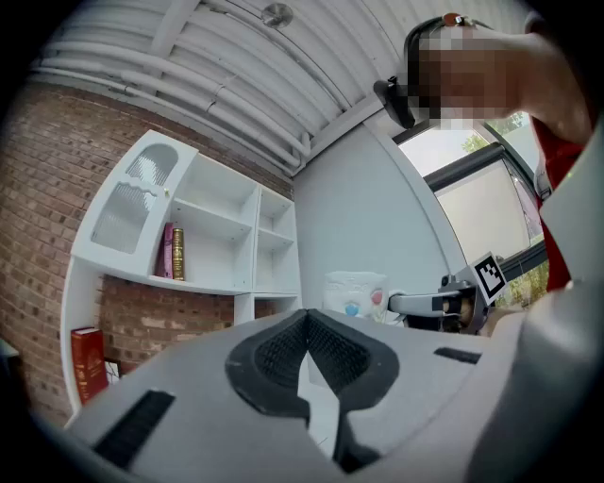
the shelf at (218,246) camera range: 75.5 cm
the spot at (255,297) distance from lens: 60.0 cm
the cup at (357,292) distance from lens: 16.7 cm
